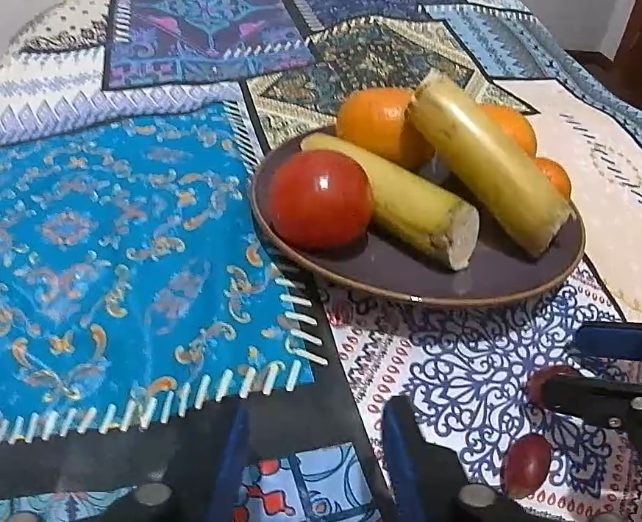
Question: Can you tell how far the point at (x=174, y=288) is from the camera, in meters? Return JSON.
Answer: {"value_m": 0.215}

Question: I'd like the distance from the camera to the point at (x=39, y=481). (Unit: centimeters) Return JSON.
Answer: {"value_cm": 15.2}

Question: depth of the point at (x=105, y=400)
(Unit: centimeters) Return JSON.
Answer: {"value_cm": 18.1}

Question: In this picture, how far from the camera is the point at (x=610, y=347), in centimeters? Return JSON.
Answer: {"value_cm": 18.0}

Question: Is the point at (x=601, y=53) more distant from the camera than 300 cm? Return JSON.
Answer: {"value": false}

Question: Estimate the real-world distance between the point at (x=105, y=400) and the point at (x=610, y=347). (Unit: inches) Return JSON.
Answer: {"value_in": 9.3}

